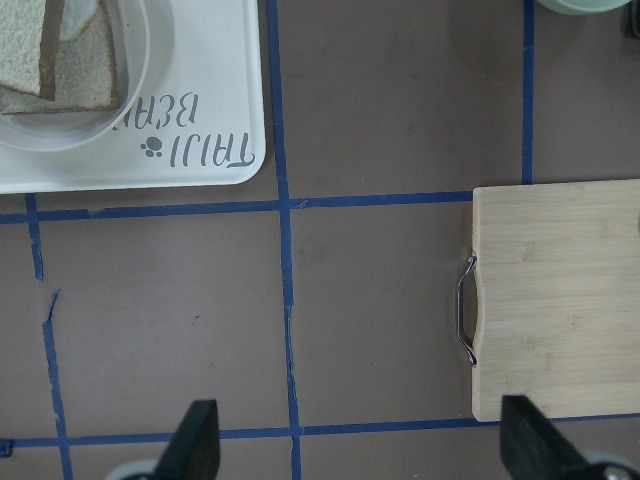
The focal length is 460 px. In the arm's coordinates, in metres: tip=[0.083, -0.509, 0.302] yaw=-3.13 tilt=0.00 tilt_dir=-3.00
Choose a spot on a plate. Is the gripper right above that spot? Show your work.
Plate: at (45, 132)
Going straight down, the gripper lands at: (333, 270)
Error right in the image ≈ -0.272 m
Error up in the image ≈ 0.139 m
Image right, in the arm's axes = (cos(yaw), sin(yaw)) = (cos(-3.13), sin(-3.13)) = (-1.000, -0.012)
Image up, in the arm's axes = (-sin(yaw), cos(yaw)) = (0.012, -1.000)
Move = error right · image right + error up · image up = -0.272 · (-1.000, -0.012) + 0.139 · (0.012, -1.000) = (0.274, -0.136) m
New position = tip + move = (0.083, -0.509) + (0.274, -0.136) = (0.357, -0.645) m
Distance to move = √(0.274² + (-0.136)²) = 0.306 m
Lined up (within 0.02 m)? 0.306 ≥ 0.02, so no
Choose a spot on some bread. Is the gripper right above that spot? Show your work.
Bread: at (30, 22)
Going straight down, the gripper lands at: (333, 270)
Error right in the image ≈ -0.246 m
Error up in the image ≈ 0.220 m
Image right, in the arm's axes = (cos(yaw), sin(yaw)) = (cos(-3.13), sin(-3.13)) = (-1.000, -0.012)
Image up, in the arm's axes = (-sin(yaw), cos(yaw)) = (0.012, -1.000)
Move = error right · image right + error up · image up = -0.246 · (-1.000, -0.012) + 0.220 · (0.012, -1.000) = (0.249, -0.217) m
New position = tip + move = (0.083, -0.509) + (0.249, -0.217) = (0.332, -0.726) m
Distance to move = √(0.249² + (-0.217)²) = 0.330 m
Lined up (within 0.02 m)? 0.330 ≥ 0.02, so no
